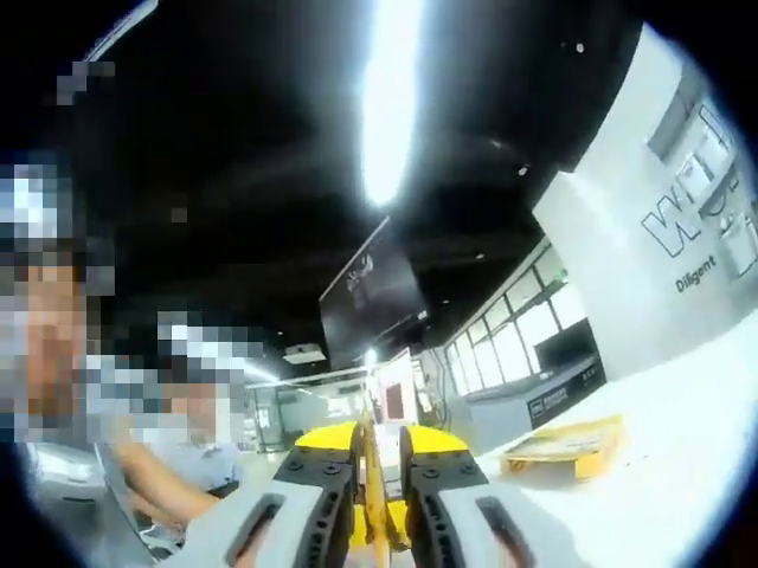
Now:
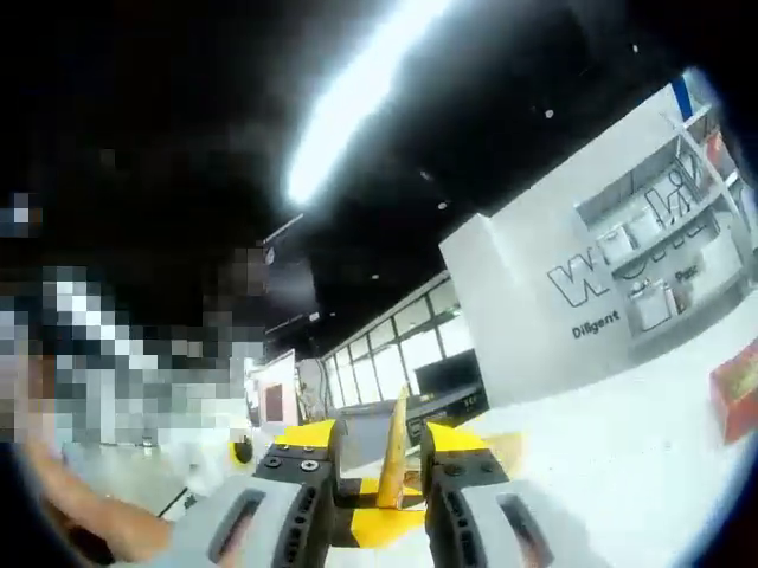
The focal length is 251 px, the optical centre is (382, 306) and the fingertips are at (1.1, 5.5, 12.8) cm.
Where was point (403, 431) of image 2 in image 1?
[525, 414]
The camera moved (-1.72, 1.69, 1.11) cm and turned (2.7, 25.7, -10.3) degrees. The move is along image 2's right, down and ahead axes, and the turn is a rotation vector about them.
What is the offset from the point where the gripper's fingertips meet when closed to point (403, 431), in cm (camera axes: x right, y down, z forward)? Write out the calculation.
In image 1: (525, 414)
Lens distortion: too large to triangulate
Estimated depth ≈ 11.0 cm
Right of the camera ≈ 1.0 cm
Down from the camera ≈ 6.1 cm
Offset = (right, down, depth) − fingertips = (1.0, 6.1, 11.0) − (1.1, 5.5, 12.8) = (-0.1, 0.6, -1.8) cm
If I closed now, would that point be between the fingertips? yes
